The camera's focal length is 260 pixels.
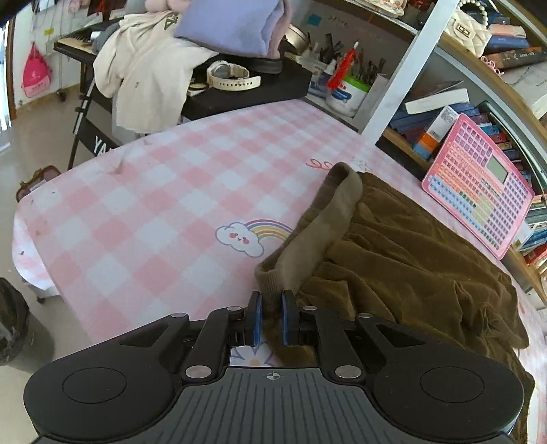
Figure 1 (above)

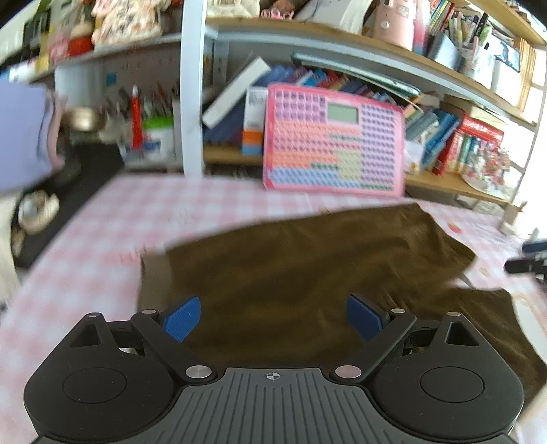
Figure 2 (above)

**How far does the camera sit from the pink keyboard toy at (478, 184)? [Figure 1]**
Approx. 17.1 inches.

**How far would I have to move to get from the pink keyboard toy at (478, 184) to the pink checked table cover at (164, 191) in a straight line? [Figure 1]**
Approx. 24.0 inches.

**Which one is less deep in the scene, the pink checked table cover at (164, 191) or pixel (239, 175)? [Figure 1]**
The pink checked table cover at (164, 191).

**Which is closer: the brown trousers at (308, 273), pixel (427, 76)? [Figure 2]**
The brown trousers at (308, 273).

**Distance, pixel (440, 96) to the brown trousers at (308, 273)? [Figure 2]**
Approx. 28.4 inches.

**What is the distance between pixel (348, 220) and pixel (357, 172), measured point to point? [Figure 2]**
Approx. 5.9 inches.

